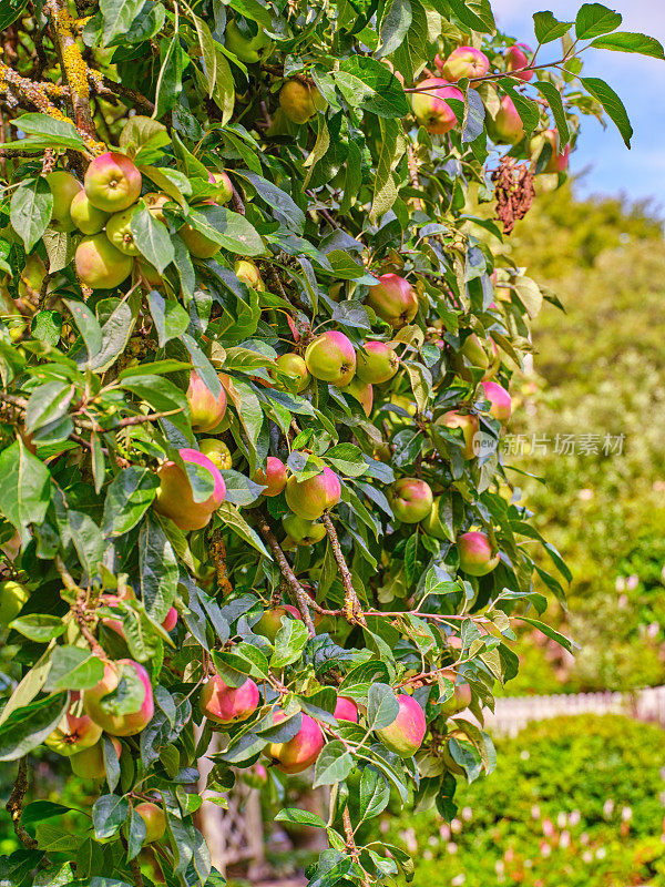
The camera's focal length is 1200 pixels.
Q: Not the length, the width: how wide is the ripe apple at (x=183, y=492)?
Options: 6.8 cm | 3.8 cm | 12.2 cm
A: 6.8 cm
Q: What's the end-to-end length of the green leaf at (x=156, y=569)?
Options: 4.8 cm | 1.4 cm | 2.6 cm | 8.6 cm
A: 8.6 cm
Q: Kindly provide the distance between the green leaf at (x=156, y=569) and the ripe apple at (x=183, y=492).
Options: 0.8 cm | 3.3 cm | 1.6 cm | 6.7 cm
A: 6.7 cm
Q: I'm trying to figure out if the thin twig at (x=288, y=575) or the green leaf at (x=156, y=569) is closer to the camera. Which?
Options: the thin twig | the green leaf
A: the green leaf
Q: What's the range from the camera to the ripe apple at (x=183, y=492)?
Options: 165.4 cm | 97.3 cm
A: 97.3 cm
